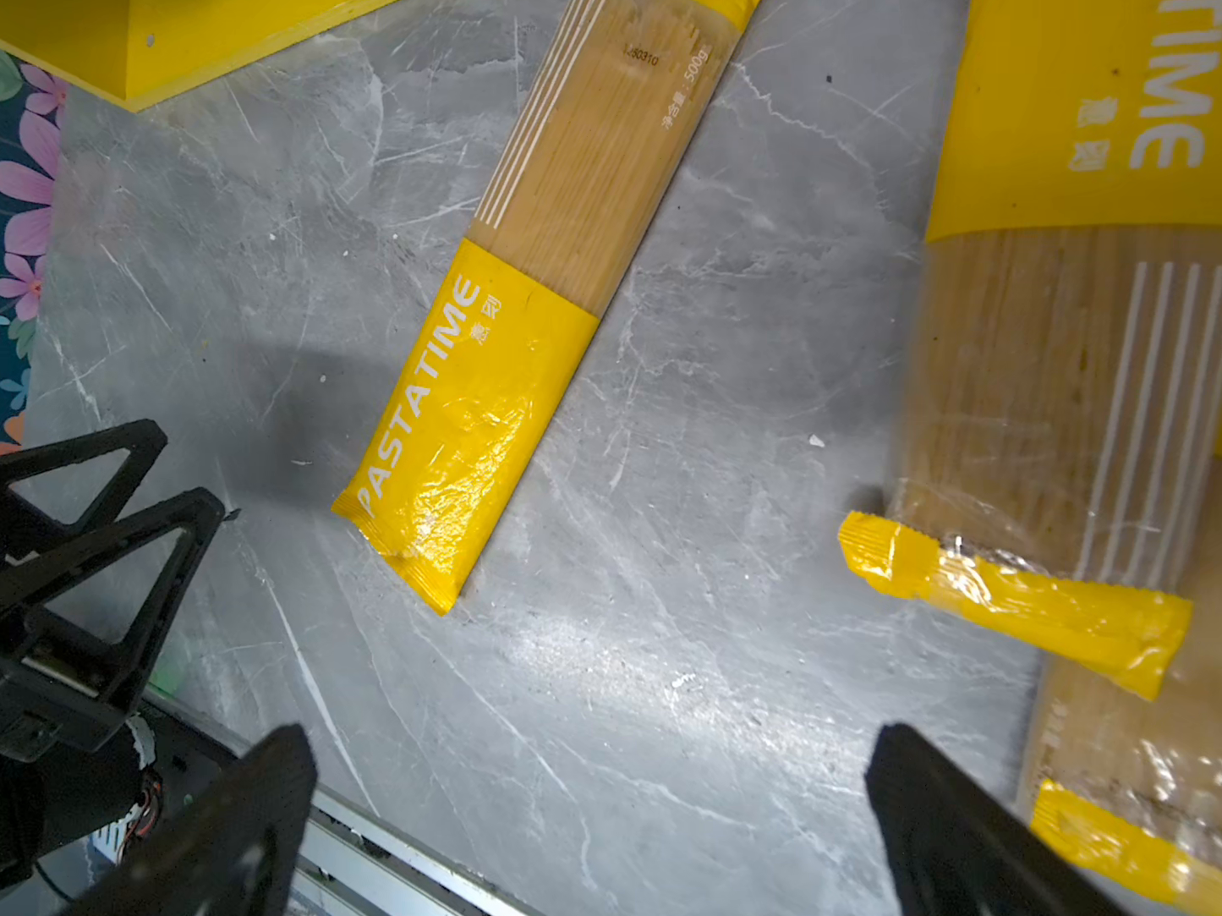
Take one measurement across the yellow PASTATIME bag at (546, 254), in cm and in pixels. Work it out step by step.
Real size ≈ 7.9 cm
Opposite edges: (474, 218), (616, 289)
Apparent size = sqrt((616 - 474)^2 + (289 - 218)^2) = 159 px
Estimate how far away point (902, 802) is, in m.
0.082
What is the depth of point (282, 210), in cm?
37.9
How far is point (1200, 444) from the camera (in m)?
0.158
